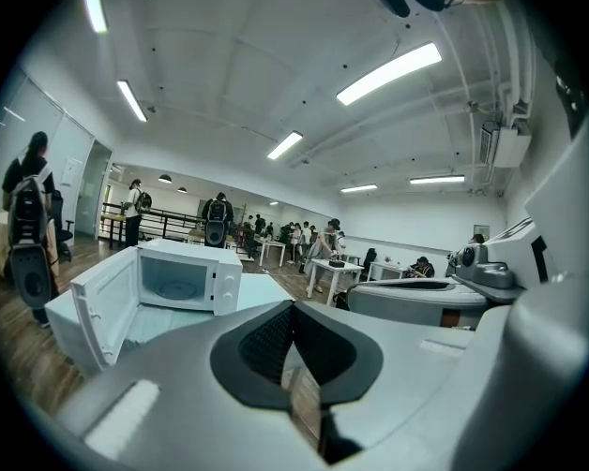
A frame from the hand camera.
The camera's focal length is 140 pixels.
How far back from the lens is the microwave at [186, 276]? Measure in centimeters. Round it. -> Somewhere near 64 centimeters.
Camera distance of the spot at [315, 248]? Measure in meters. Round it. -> The camera is 2.86 meters from the spot at [315, 248].
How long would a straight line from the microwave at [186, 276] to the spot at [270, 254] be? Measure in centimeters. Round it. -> About 453 centimeters.
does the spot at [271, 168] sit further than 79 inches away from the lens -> yes
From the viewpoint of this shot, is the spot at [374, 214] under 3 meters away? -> no
